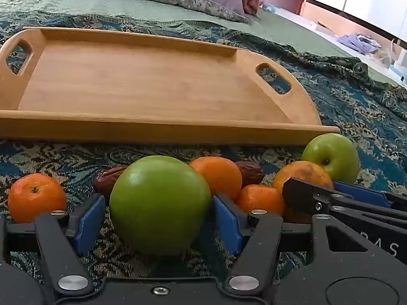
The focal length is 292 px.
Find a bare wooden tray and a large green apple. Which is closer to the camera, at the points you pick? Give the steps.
Bare wooden tray: at (142, 128), depth ~ 23.0 cm
Large green apple: at (160, 206), depth ~ 13.7 cm
Depths: 13.7 < 23.0
Closer to the camera: large green apple
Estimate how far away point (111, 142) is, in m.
0.233
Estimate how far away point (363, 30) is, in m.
1.121
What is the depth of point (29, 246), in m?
0.090
